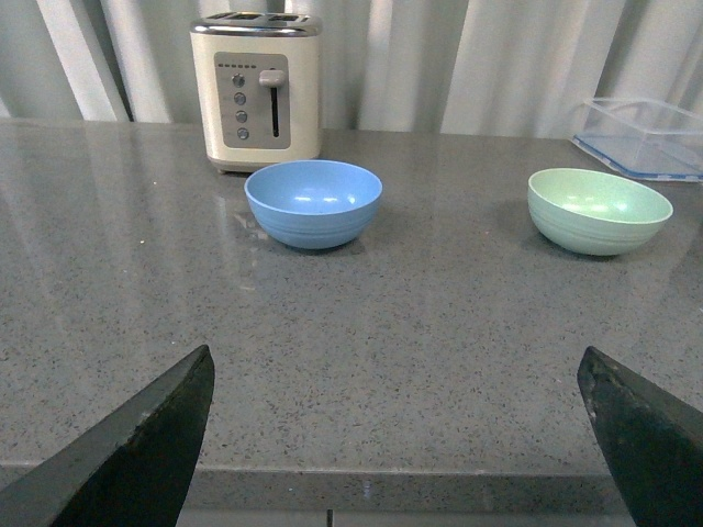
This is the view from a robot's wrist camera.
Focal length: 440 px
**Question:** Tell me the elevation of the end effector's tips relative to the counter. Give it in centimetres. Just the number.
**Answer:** 14.4

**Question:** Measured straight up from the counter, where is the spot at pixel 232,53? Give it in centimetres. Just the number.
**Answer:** 15.6

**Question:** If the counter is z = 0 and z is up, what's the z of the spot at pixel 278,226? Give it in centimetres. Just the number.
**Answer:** 3.8

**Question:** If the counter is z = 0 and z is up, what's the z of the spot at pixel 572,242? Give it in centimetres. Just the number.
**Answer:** 1.8

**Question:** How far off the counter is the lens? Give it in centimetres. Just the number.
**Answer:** 21.6

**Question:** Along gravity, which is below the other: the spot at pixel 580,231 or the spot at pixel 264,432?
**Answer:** spot at pixel 264,432

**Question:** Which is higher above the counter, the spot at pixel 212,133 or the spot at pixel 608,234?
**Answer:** spot at pixel 212,133

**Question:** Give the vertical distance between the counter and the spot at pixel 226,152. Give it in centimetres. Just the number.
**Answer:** 4.1

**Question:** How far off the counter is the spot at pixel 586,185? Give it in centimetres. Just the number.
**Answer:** 4.2

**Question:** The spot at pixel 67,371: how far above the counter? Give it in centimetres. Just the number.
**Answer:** 0.0

